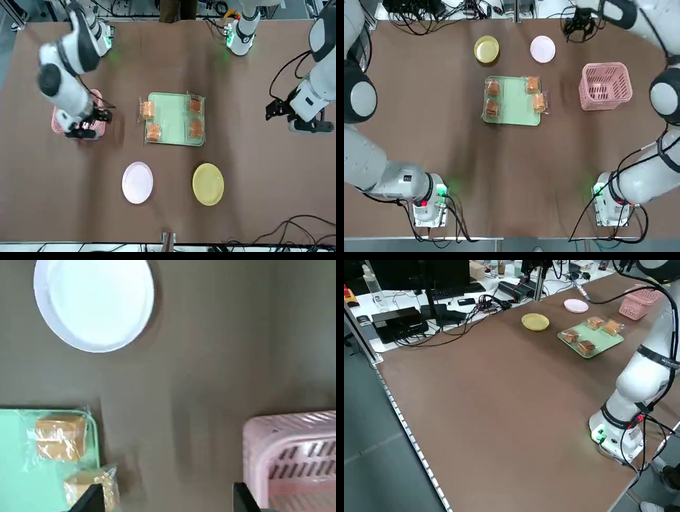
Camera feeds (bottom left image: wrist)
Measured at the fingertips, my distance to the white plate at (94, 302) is 0.342 m.
